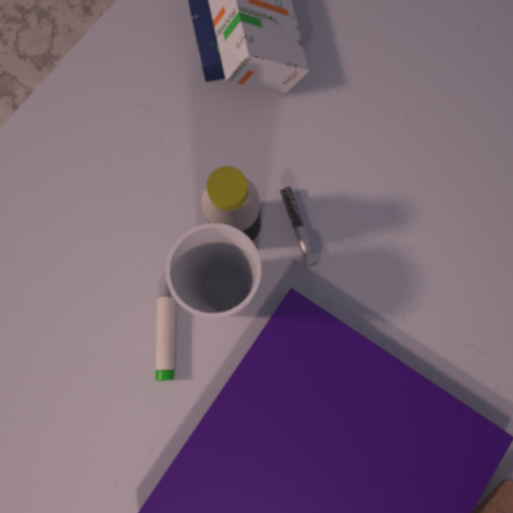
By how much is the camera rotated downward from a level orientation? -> 78°
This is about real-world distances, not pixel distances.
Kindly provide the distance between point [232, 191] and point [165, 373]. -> 17.7 cm
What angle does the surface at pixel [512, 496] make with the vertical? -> 0°
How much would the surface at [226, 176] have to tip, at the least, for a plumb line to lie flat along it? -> 90°
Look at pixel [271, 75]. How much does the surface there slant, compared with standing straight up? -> 0°
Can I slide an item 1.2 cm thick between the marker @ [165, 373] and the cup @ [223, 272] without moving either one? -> yes
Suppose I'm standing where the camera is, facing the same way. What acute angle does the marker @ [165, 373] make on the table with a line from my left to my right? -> 89°
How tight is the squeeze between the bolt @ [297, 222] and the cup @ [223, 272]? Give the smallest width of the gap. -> 4.8 cm
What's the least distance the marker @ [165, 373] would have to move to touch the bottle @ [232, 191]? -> 5.6 cm
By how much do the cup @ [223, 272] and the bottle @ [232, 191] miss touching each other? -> 0.7 cm
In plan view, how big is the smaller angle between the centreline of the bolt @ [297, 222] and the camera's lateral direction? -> 72°
